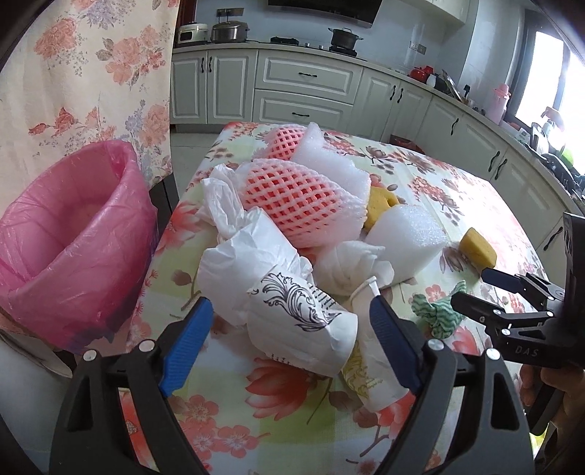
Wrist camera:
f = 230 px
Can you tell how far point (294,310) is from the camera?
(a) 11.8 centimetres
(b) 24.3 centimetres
a

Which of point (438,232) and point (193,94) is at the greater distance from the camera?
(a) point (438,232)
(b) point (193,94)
b

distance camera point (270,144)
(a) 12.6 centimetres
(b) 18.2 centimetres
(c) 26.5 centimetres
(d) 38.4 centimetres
c

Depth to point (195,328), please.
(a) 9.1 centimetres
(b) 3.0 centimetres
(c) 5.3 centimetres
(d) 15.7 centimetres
a

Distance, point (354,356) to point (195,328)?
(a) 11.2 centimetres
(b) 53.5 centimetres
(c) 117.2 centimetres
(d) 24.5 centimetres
a

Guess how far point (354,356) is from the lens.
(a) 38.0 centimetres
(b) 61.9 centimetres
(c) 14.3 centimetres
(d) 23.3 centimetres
c

